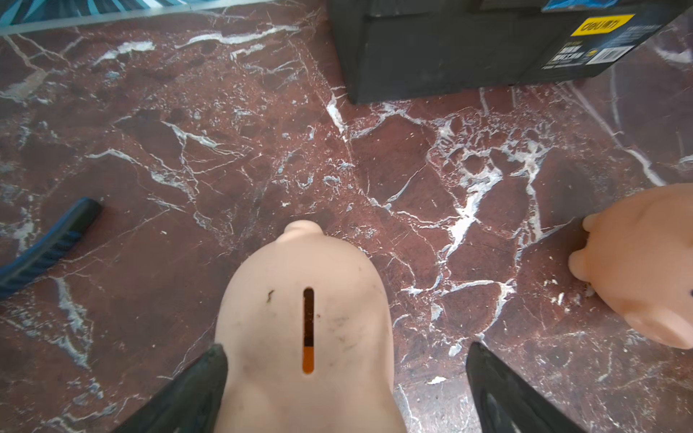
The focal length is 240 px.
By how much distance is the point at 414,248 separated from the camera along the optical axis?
0.226 metres

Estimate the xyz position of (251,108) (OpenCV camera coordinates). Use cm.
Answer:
(-9.5, -10.1, 24.4)

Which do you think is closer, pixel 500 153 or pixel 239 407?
pixel 239 407

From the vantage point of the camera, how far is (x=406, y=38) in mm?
188

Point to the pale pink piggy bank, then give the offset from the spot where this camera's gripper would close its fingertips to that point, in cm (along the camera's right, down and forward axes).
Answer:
(269, 319), offset (-3.4, -0.8, 1.2)

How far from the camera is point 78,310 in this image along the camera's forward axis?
18.1 centimetres

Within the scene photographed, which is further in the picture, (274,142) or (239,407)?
(274,142)

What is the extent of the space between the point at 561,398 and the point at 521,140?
23.6 centimetres

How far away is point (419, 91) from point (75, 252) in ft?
1.098

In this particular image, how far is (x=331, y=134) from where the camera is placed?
24.7 centimetres

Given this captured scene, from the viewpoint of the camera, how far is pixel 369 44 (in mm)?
186

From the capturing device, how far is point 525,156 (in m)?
0.270

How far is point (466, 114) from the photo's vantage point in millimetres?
275

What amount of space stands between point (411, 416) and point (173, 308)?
0.660 feet

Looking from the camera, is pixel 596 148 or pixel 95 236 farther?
pixel 596 148

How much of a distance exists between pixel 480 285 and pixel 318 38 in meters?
0.300

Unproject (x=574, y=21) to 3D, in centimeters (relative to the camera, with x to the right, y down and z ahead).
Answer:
(20.3, -16.1, 21.4)

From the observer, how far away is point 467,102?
28.0 cm
